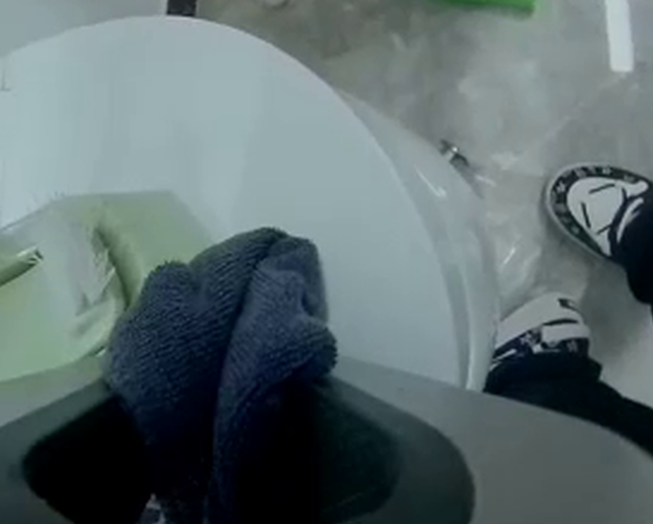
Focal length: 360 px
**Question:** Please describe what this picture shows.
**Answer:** The picture shows a bunched dark blue cloth in front of a smooth, rounded white surface, with a pale green item to the left and a person's shoes on a grey floor to the right.

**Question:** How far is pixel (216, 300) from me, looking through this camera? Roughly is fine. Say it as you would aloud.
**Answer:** nine centimetres

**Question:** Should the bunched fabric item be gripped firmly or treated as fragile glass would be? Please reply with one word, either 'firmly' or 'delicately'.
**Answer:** Firmly

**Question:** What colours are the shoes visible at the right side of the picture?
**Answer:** Black and white

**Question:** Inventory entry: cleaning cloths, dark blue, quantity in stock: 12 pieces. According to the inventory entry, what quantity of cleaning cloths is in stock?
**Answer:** 12 pieces

